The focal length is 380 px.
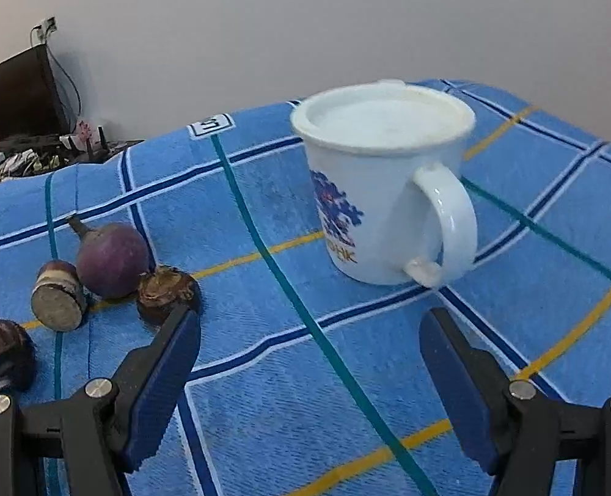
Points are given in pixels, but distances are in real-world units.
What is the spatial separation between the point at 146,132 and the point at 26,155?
71.0 centimetres

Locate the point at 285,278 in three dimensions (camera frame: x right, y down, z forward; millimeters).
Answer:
(-12, 20, 236)

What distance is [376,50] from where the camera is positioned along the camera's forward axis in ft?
3.253

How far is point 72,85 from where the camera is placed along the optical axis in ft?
4.458

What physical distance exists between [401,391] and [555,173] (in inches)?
7.33

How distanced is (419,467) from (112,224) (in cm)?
22.2

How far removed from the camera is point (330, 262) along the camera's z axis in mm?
246

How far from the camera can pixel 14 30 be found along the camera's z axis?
125.3 cm

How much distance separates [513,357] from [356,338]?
84 mm

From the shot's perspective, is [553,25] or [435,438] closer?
[435,438]

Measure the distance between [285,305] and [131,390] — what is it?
5.57 inches

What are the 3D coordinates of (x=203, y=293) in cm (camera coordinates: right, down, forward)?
(-6.5, 3.0, 23.3)

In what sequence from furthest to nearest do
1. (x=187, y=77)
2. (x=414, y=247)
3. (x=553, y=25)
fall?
1. (x=187, y=77)
2. (x=553, y=25)
3. (x=414, y=247)

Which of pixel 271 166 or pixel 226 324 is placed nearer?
pixel 226 324

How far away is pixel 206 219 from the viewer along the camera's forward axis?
26.8 centimetres

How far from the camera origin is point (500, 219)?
8.99 inches

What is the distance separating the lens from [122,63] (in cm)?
124.3

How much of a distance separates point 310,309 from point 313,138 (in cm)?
9.5

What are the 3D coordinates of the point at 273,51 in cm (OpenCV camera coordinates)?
(-10.4, -62.6, 107.9)

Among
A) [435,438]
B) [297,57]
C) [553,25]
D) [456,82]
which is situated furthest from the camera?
[297,57]

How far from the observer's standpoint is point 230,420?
0.159 metres

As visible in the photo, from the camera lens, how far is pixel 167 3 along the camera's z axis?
41.26 inches
